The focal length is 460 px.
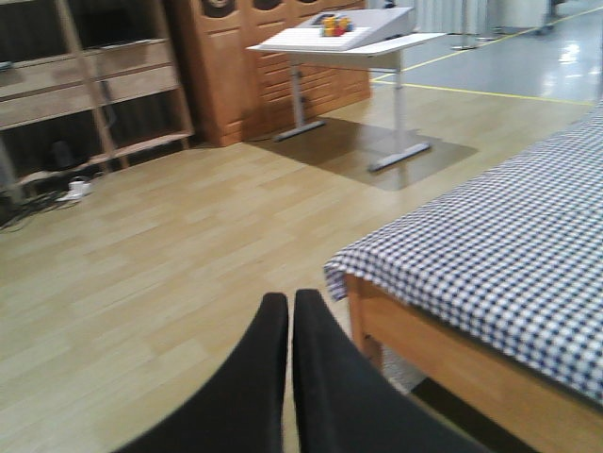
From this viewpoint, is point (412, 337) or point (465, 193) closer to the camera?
point (412, 337)

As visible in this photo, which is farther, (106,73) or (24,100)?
(106,73)

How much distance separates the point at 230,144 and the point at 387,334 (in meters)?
2.571

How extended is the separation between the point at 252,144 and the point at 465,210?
242.7 cm

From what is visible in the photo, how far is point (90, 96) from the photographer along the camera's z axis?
2.952 m

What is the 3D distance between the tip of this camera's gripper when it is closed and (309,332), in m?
0.027

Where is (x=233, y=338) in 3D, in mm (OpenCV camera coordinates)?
(-189, 431, 1538)

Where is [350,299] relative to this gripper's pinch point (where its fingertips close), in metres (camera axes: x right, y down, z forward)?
(0.145, 0.194, 1.008)

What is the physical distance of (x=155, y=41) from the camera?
3094 mm

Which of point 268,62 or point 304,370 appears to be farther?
point 268,62

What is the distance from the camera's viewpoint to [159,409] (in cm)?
131.7

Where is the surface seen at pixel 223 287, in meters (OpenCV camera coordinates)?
(-0.259, 0.312, 1.812)

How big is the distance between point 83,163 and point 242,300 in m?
1.879

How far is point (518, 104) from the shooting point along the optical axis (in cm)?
336.3

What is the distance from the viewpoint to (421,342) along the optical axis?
38.97 inches

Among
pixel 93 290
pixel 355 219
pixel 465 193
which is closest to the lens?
pixel 465 193

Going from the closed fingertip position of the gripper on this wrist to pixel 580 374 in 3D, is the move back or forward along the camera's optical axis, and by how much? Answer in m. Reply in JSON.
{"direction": "forward", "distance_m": 0.577}

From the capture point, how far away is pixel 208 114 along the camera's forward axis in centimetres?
338.1

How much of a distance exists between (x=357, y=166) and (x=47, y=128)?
2.104m

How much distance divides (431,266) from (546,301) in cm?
21.0

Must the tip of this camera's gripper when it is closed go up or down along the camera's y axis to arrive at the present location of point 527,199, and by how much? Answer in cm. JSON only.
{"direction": "up", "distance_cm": 4.7}

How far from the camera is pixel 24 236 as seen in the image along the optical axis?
8.062ft

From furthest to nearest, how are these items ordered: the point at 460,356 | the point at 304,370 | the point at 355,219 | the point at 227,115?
the point at 227,115, the point at 355,219, the point at 460,356, the point at 304,370

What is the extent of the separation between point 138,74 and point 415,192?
76.88 inches

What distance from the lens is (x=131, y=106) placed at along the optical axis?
3.463 metres

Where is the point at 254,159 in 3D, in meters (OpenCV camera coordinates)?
(-0.239, -0.320, 3.115)

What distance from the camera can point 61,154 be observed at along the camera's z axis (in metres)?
2.974
